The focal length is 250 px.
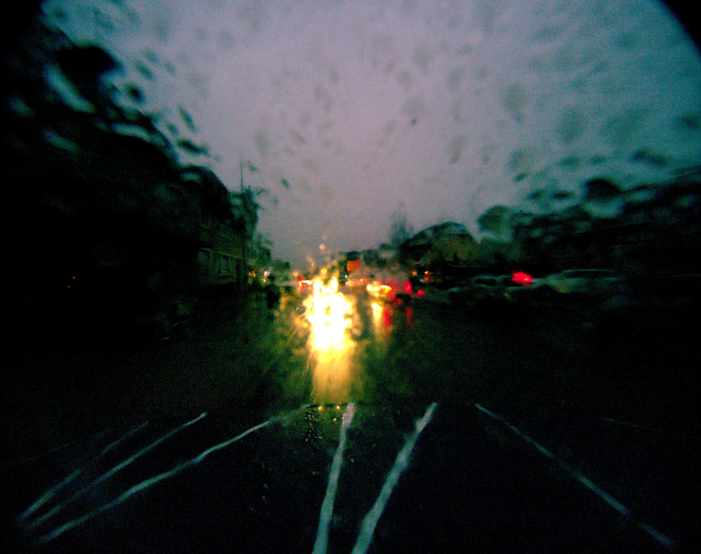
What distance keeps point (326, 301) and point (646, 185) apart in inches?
1392

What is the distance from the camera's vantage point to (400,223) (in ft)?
71.6

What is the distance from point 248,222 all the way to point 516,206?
8.91 m

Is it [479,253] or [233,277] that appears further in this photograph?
[479,253]

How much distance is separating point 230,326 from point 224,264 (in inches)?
537

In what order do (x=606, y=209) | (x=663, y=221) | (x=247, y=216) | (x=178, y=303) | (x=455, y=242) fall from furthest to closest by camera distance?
(x=455, y=242) → (x=606, y=209) → (x=663, y=221) → (x=178, y=303) → (x=247, y=216)

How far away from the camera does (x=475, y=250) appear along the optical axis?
47.5 m

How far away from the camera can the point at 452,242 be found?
46021 millimetres

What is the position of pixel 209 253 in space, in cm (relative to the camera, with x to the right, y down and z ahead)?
(-946, -171, 1636)

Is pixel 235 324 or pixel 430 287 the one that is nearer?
pixel 235 324

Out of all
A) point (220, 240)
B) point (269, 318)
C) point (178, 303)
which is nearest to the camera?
point (178, 303)

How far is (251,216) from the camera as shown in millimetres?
6042

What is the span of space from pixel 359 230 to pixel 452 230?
61.3 feet

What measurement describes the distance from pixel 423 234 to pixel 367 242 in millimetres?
16027

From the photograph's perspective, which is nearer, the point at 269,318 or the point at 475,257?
the point at 269,318

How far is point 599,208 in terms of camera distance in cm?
2913

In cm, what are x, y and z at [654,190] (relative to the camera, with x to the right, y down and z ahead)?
(3033, -895, 2464)

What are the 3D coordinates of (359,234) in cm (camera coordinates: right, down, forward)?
(119, -709, 3829)

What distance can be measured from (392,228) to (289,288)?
444 inches

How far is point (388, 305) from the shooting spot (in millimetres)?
13308

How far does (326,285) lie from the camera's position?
20904 mm

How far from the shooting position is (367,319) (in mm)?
9458

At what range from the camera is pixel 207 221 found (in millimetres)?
16212
